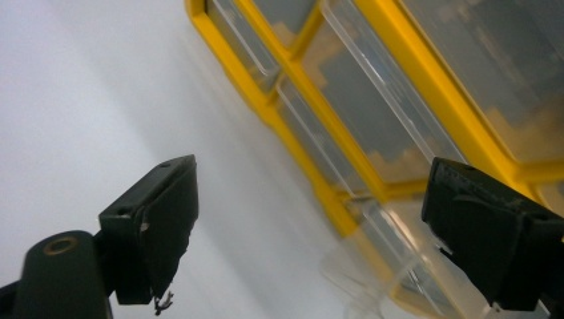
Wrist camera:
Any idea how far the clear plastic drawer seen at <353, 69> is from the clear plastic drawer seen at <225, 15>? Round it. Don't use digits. thirteen centimetres
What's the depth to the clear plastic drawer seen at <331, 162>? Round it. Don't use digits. twenty-three centimetres
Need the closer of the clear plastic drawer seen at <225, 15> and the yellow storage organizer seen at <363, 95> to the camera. the yellow storage organizer
